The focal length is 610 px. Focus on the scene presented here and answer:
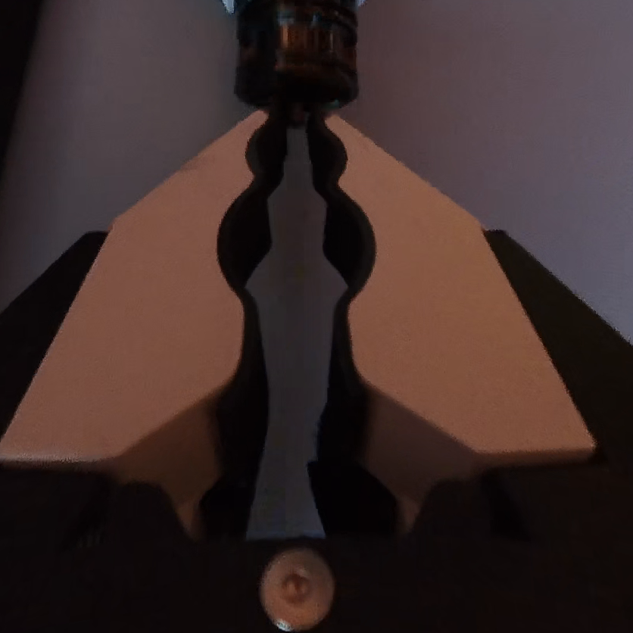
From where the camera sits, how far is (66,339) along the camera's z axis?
3.14 inches

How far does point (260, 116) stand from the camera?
0.120 meters

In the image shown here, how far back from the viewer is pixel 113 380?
76 mm

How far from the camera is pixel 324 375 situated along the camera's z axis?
6.40 inches

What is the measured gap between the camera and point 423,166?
0.167 metres

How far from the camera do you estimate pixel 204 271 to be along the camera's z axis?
0.291 ft

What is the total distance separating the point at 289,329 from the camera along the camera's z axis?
16.0cm

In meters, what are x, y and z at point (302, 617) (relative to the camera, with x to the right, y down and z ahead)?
(-0.001, 0.024, 0.060)

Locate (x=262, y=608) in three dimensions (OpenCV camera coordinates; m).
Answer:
(-0.005, 0.022, 0.057)

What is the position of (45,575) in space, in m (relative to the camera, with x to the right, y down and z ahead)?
(-0.023, 0.021, 0.058)

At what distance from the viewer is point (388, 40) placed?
162 mm

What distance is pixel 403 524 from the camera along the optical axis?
0.168 m
